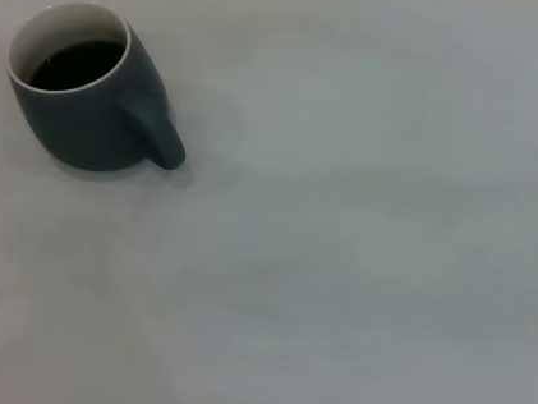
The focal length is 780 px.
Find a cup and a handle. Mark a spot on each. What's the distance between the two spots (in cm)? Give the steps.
Cup: pixel (102, 124), depth ≈ 53.8 cm
Handle: pixel (151, 123), depth ≈ 54.0 cm
Gap in the image plane ≈ 3.3 cm
Depth gap = 54.0 - 53.8 = 0.2 cm
Distance = √(gap in the image plane² + depth gap²) = √(3.3² + 0.2²) = 3.3 cm
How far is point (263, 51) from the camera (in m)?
0.643
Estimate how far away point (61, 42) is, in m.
0.567
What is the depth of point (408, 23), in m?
0.661
